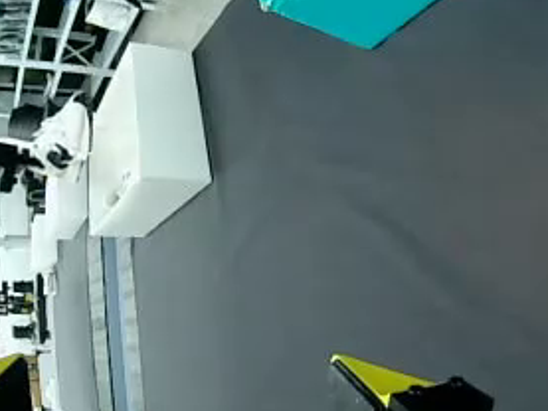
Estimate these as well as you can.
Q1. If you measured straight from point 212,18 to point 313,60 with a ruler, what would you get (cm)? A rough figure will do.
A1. 214 cm

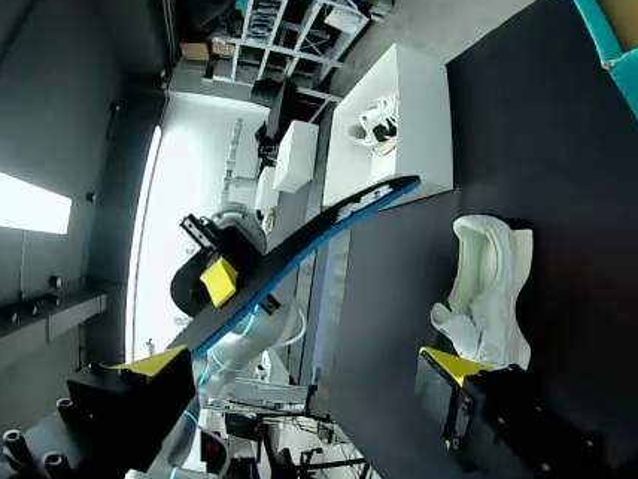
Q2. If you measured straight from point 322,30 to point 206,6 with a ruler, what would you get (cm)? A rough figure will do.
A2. 173 cm

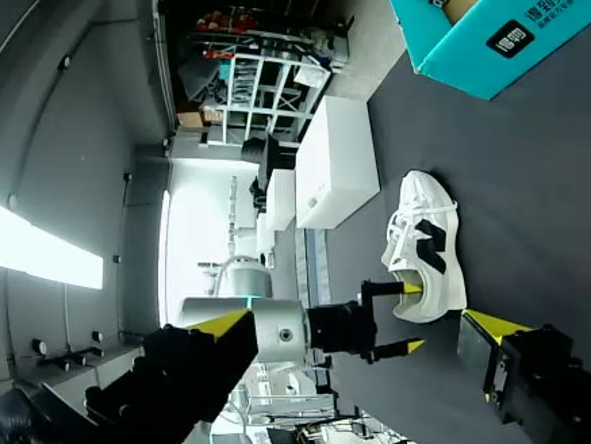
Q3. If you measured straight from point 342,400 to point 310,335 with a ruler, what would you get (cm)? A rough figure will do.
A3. 189 cm

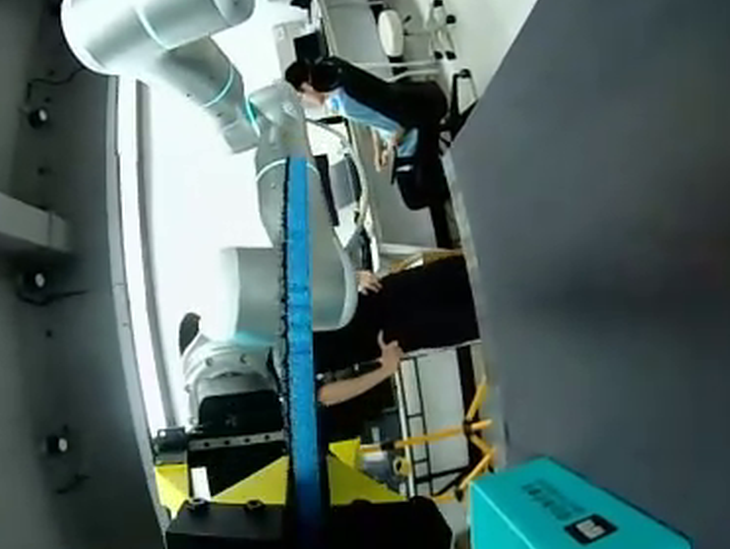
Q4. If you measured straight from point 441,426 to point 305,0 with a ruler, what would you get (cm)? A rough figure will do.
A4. 384 cm

